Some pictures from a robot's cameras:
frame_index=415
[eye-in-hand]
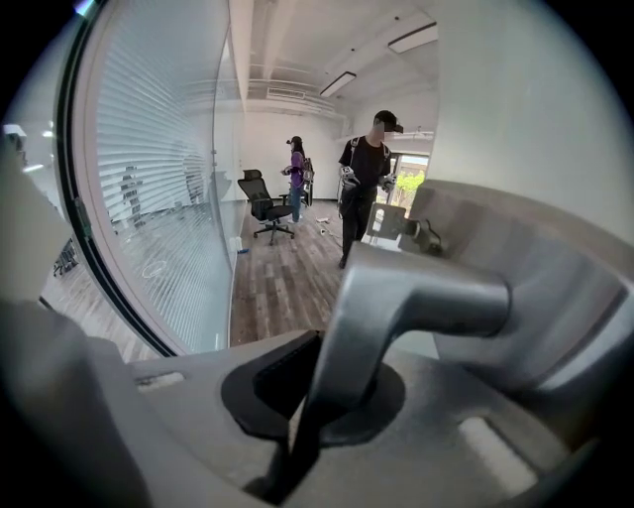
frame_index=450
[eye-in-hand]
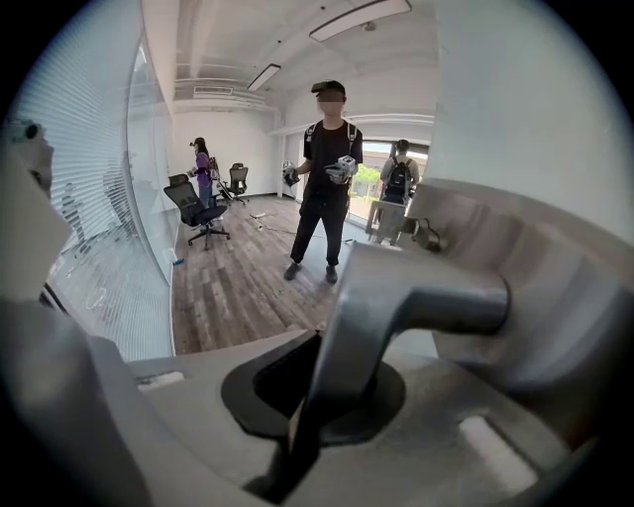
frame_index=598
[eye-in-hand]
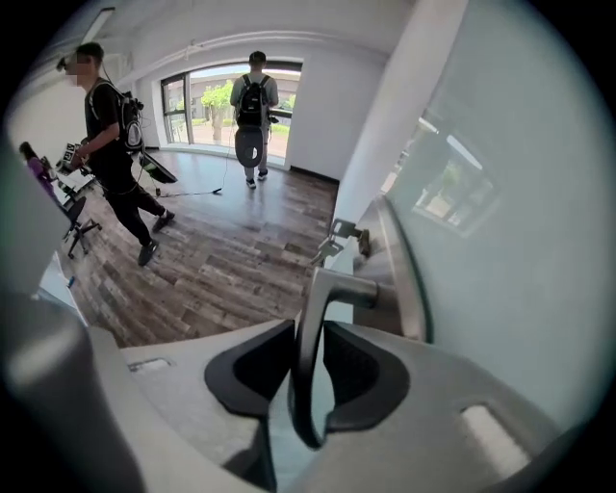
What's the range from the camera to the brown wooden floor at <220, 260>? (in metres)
The brown wooden floor at <220, 260> sits about 1.13 meters away.
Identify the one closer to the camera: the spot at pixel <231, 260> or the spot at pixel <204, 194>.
Going with the spot at pixel <231, 260>.
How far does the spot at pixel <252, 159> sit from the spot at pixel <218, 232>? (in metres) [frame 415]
~3.43 meters
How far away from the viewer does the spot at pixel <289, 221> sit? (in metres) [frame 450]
Roughly 2.85 meters from the viewpoint.
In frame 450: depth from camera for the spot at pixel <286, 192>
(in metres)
Roughly 4.58 meters.
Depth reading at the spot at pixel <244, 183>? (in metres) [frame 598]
The camera is 1.87 meters from the spot at pixel <244, 183>.
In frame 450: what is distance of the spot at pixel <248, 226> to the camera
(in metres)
Estimated at 2.43 meters.
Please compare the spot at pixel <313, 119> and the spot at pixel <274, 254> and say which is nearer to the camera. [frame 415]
It looks like the spot at pixel <274, 254> is nearer.
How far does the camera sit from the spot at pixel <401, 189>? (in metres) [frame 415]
The camera is 3.06 meters from the spot at pixel <401, 189>.
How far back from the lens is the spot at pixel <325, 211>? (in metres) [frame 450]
Roughly 1.27 meters.
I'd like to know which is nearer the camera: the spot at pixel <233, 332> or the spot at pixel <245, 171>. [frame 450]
The spot at pixel <233, 332> is closer.
